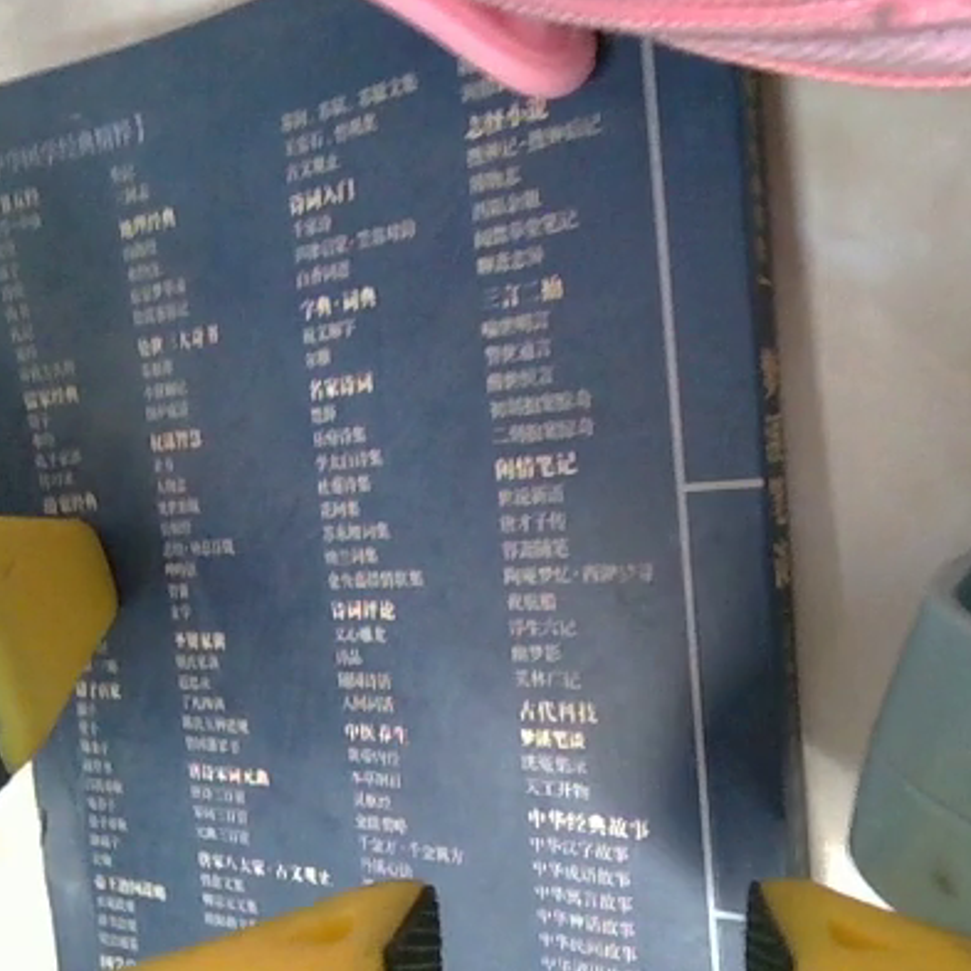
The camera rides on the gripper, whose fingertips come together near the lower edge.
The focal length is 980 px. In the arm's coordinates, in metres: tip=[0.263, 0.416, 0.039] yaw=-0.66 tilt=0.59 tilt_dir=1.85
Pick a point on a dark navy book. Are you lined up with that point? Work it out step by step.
Dark navy book: at (384, 347)
Where the gripper would land: (700, 834)
Offset right in the picture: about -0.042 m
Offset up in the picture: about 0.060 m
Picture right, in the arm's axes = (cos(yaw), sin(yaw)) = (cos(-0.66), sin(-0.66)) = (0.790, -0.613)
Picture up, in the arm's axes = (-sin(yaw), cos(yaw)) = (0.613, 0.790)
Move = offset right * picture right + offset up * picture up = -0.042 * (0.790, -0.613) + 0.060 * (0.613, 0.790) = (0.004, 0.073) m
New position = tip + move = (0.263, 0.416) + (0.004, 0.073) = (0.267, 0.489) m
Length of the move = sqrt(0.004^2 + 0.073^2) = 0.073 m
Lined up (within 0.02 m)? 0.073 >= 0.02, so no
